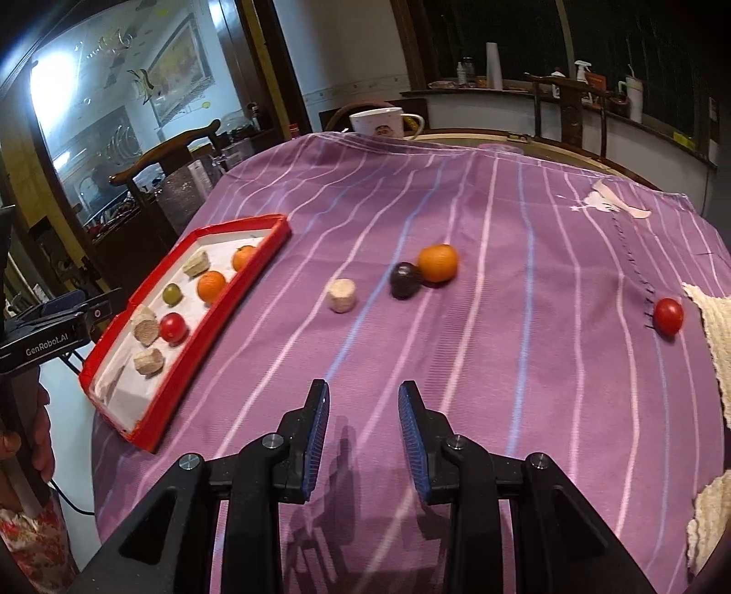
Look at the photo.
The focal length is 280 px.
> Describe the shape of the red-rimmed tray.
Rectangular, with raised edges
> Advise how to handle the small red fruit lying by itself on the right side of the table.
Grip it gently so that its skin isn't crushed and it doesn't roll away.
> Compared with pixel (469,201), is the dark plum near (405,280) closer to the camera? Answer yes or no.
yes
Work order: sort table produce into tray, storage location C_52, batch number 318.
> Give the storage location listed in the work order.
The storage location listed is C_52.
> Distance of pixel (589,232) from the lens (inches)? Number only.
8.4
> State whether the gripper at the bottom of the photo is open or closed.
The gripper is open, with a clear gap between its two fingers.
